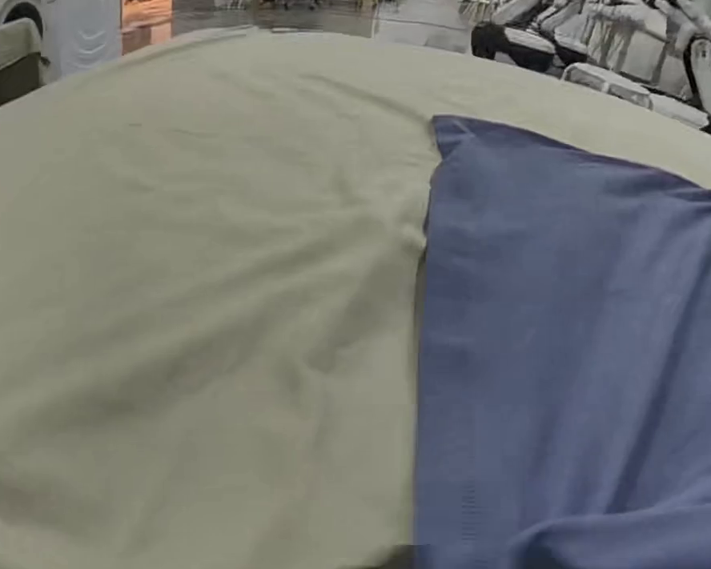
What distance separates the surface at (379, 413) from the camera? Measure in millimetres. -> ~177 mm
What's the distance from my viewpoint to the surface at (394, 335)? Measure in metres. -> ~0.209 m
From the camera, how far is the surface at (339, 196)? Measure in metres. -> ~0.310 m
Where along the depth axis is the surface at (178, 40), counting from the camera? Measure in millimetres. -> ~897 mm
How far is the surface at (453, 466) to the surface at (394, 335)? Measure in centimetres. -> ~7.1 cm
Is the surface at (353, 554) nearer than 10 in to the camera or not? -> yes
